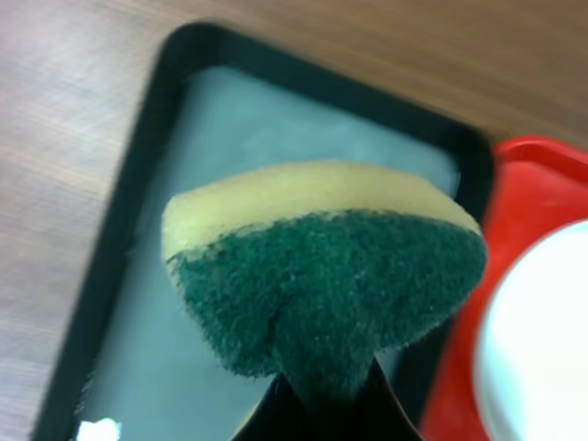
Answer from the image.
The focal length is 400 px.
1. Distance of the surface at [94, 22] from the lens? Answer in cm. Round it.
about 23 centimeters
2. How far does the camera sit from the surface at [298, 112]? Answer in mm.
about 236 millimeters
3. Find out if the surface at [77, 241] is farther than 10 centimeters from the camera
yep
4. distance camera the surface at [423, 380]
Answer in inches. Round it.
about 8 inches
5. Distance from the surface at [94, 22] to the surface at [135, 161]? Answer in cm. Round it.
about 9 centimeters
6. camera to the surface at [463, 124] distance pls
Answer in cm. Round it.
about 20 centimeters
